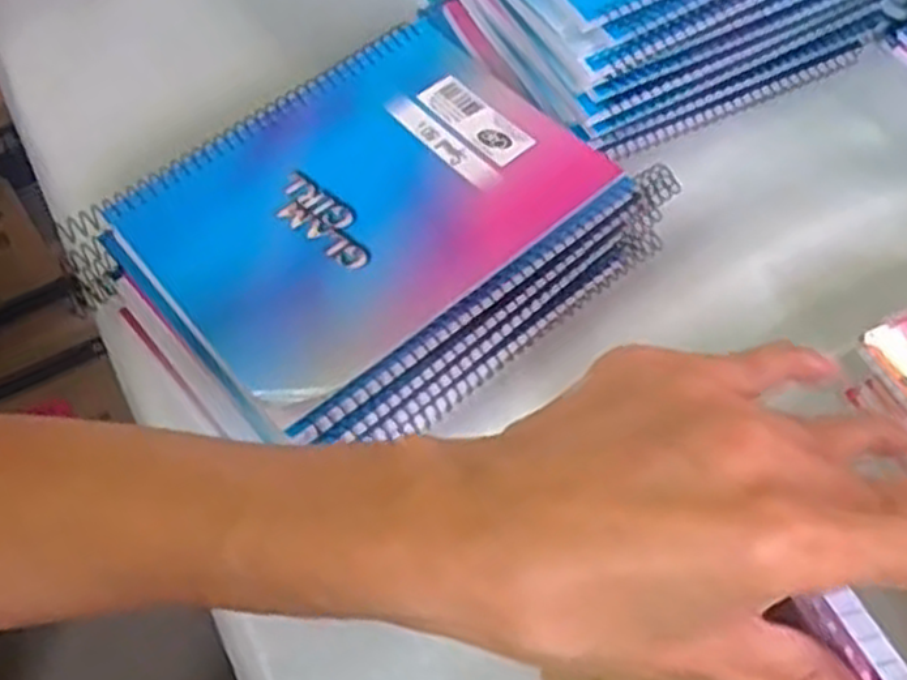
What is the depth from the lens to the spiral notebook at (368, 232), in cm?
46.4
